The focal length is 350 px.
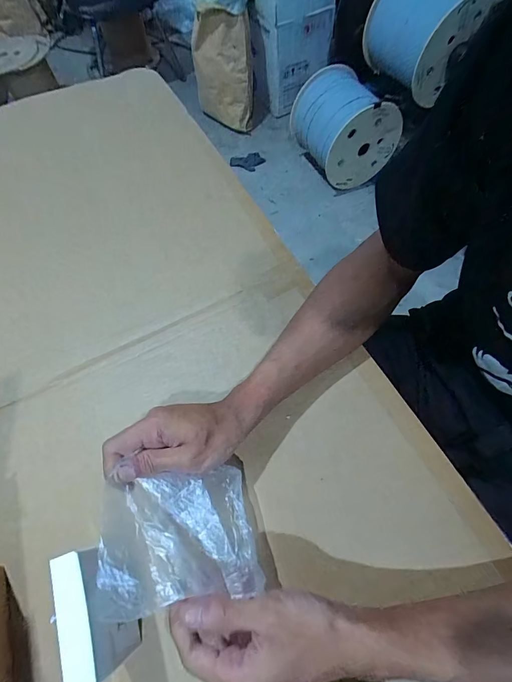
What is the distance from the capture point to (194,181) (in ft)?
1.839

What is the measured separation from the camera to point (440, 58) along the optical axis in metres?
1.249

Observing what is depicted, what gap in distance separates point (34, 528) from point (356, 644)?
31.8 cm

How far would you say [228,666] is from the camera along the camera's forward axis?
0.245 metres

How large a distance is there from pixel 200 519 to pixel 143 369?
0.647ft

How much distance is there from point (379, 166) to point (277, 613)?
1.669 metres

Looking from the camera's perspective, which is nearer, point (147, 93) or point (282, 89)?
point (147, 93)

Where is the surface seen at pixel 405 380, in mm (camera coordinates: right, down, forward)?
(199, 53, 472)

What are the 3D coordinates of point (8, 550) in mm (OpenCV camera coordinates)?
(-248, 210, 353)

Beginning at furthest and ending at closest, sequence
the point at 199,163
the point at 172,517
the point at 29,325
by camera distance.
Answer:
1. the point at 199,163
2. the point at 29,325
3. the point at 172,517

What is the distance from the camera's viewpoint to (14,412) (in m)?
0.411

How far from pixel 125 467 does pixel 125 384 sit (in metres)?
0.148

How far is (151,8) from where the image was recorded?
71.43 inches

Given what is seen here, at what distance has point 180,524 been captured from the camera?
0.301 metres

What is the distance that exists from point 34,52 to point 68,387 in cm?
217.2

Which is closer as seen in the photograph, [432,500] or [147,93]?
[432,500]

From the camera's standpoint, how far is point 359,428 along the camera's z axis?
15.04 inches

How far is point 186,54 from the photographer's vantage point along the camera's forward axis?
2152 mm

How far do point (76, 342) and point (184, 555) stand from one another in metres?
0.292

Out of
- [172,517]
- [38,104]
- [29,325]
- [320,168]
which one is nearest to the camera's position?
[172,517]

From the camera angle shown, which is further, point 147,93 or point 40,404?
point 147,93

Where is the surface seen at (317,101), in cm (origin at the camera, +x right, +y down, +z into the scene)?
(25.6, -99.4, 146.1)

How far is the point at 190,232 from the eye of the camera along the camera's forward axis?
52.1cm
